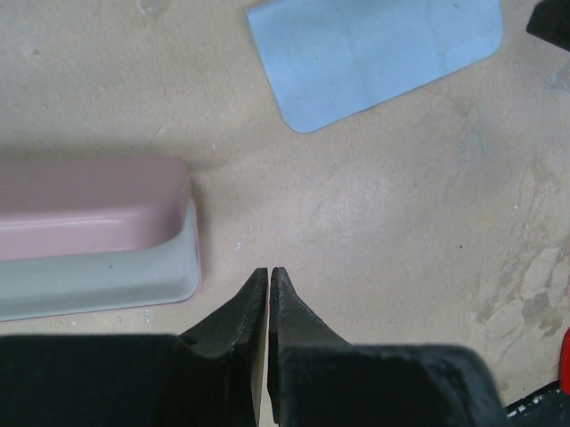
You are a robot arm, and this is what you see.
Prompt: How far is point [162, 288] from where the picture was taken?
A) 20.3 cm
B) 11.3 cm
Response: A

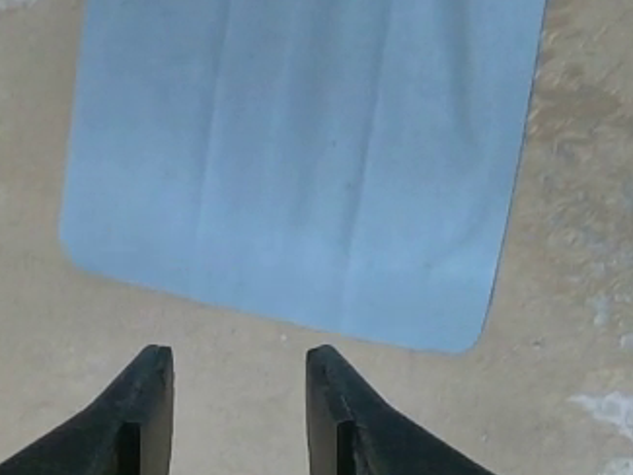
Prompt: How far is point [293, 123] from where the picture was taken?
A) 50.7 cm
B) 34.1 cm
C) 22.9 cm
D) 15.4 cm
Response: C

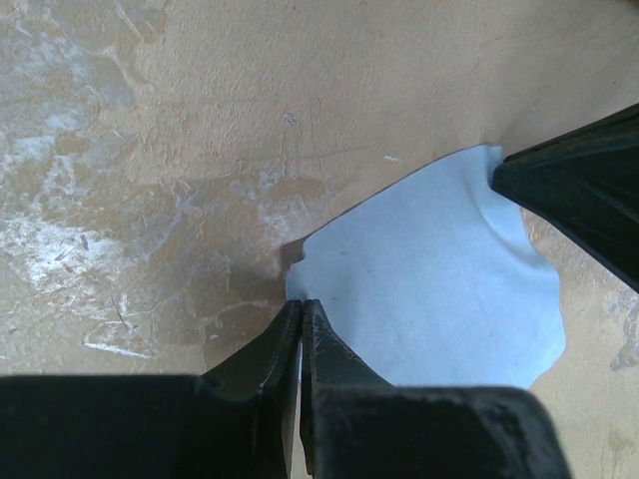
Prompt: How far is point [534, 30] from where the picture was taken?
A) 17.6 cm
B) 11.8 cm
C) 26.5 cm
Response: A

